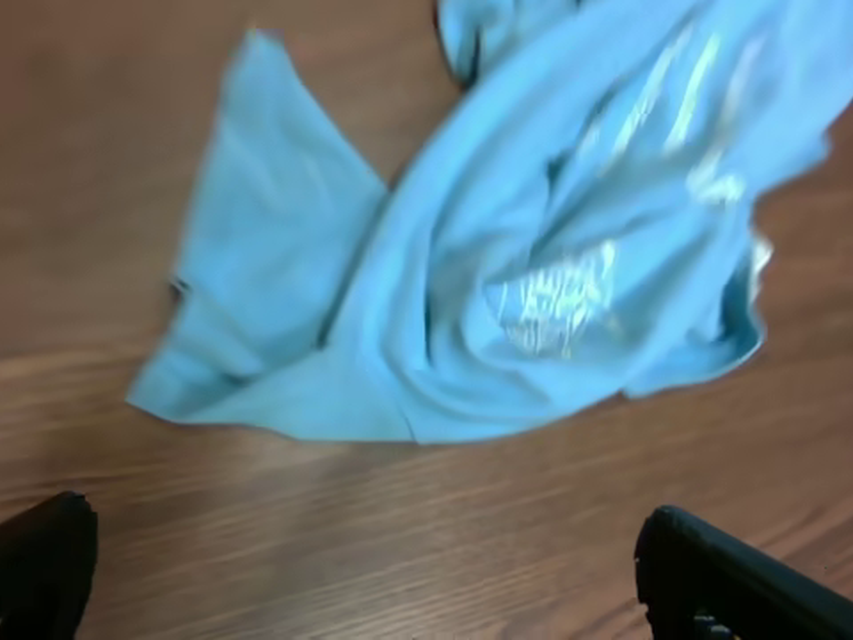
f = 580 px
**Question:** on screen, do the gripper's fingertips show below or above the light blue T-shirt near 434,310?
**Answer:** below

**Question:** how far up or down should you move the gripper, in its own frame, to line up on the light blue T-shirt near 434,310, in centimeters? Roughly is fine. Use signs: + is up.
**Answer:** -3

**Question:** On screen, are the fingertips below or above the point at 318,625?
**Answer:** above

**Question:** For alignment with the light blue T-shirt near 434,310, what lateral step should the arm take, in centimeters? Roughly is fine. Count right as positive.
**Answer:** +3

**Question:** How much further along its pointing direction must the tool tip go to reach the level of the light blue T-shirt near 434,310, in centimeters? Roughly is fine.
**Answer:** 16

